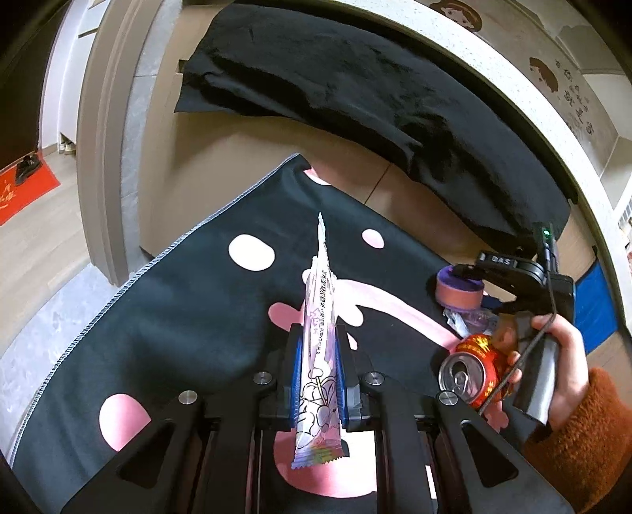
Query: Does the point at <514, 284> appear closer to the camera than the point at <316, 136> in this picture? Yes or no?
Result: Yes
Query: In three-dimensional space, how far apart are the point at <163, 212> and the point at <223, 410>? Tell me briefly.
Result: Around 21.8 inches.
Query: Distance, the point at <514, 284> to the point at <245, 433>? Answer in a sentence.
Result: That's roughly 11.0 inches.
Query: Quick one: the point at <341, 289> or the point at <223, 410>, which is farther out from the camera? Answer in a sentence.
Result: The more distant is the point at <341, 289>.
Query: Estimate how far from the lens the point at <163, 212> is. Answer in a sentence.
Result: I'd estimate 18.6 inches.
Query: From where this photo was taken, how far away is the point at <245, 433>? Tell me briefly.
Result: Maybe 2.0 inches.
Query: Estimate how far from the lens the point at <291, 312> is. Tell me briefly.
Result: 7.3 inches.
